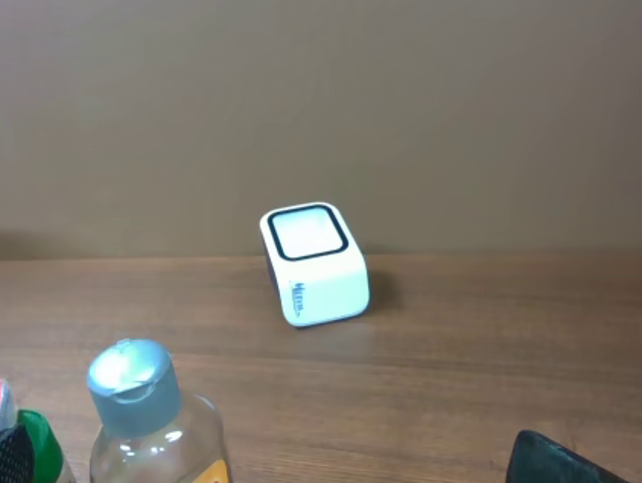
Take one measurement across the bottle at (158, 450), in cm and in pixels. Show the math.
Physical size ~ 5.4 cm
Opposite edges: (90, 467), (223, 435)
Apparent size = sqrt((223 - 90)**2 + (467 - 435)**2) = 137 px
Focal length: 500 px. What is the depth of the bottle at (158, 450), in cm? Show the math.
Depth = focal length * physical size / apparent size = 500 * 5.4 / 137 = 19.7 cm
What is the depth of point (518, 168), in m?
0.542
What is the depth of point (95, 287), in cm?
66.0
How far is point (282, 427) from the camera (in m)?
0.374
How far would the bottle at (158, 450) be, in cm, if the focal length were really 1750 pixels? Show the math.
Depth = focal length * physical size / apparent size = 1750 * 5.4 / 137 = 69.0 cm
